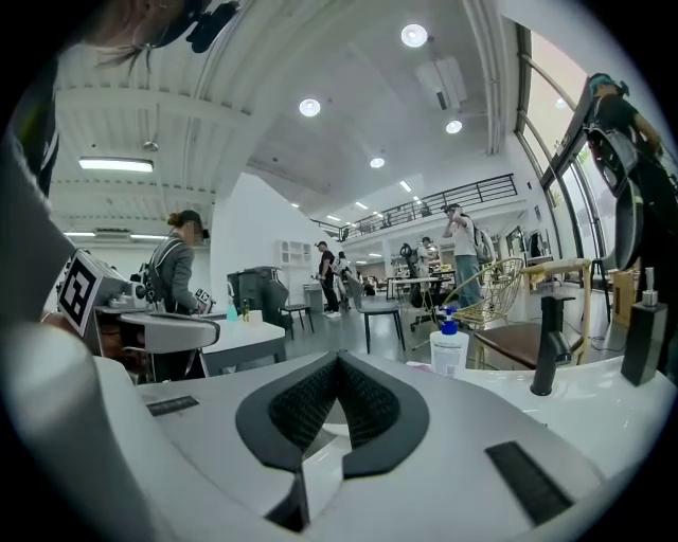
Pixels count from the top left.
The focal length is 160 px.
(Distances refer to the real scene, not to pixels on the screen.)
Checking: how far is point 235,158 from point 411,328? Answer in a sentence. They're about 3.10 m apart.
When you look at this picture and think about how far things are from the camera, which would you say is nearer, point 395,128 or point 463,337? Answer in a sentence. Point 463,337 sits closer.
How far from the camera would you say point 298,310 is? Answer in a sentence. That's 2.09 m.
